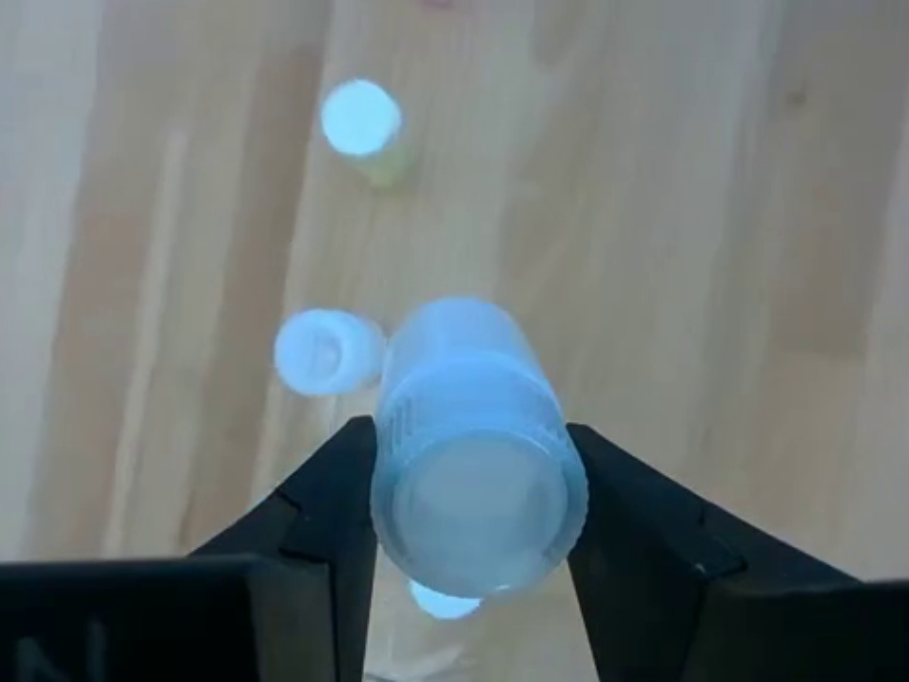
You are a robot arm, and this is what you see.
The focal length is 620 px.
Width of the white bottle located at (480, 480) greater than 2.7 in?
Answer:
No.
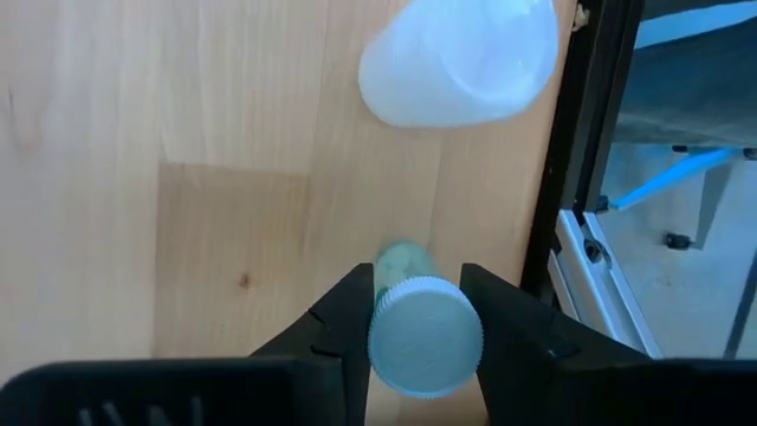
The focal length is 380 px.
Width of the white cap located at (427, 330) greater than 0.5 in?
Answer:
Yes.
